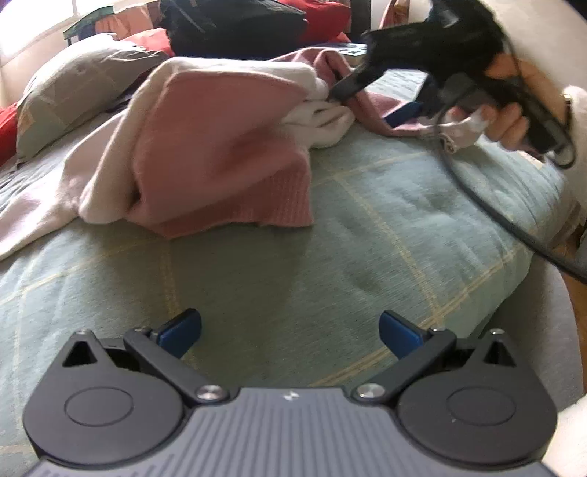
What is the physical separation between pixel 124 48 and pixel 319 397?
82.3 centimetres

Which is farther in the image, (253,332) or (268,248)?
(268,248)

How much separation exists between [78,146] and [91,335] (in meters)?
0.280

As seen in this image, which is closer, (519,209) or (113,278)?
(113,278)

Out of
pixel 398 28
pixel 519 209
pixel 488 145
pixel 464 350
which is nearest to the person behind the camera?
pixel 464 350

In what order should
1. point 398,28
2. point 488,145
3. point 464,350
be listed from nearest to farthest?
point 464,350, point 398,28, point 488,145

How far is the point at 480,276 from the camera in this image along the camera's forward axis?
18.0 centimetres

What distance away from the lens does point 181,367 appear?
0.072 metres

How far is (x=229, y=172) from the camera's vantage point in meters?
0.158

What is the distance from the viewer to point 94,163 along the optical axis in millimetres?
235

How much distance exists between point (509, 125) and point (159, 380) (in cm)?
27.3

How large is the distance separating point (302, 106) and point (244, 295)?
196mm

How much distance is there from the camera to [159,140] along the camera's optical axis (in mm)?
135

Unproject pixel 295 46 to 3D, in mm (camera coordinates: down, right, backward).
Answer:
(-577, 15, -632)

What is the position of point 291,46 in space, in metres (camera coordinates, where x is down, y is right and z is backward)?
(-0.568, 0.003, -0.624)

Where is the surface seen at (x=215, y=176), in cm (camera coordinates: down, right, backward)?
(-4.2, -4.5, -15.6)

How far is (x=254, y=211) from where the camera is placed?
0.637ft

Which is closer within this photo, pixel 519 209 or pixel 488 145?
pixel 519 209

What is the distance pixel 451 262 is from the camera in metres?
0.184

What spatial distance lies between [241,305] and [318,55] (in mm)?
314

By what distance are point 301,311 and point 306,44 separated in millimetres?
909

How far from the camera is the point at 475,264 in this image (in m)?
0.184

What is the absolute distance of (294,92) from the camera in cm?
17.2
